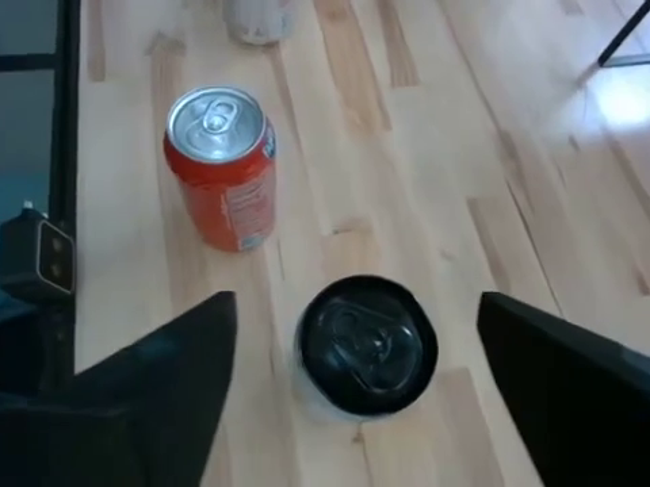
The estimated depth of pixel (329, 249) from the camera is 35.2cm.
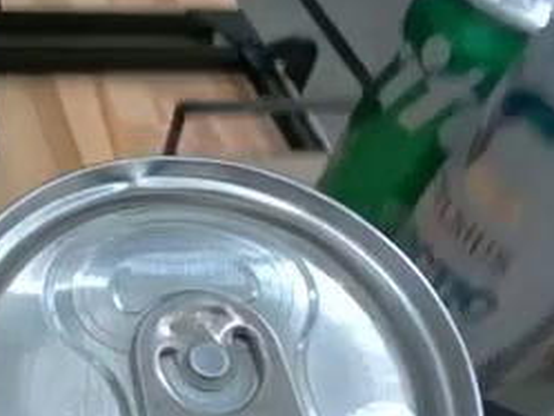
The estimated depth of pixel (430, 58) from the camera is 28.3cm.
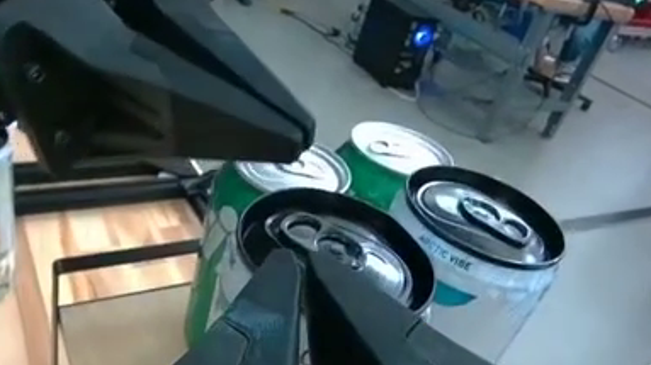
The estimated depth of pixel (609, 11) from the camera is 309.2cm.
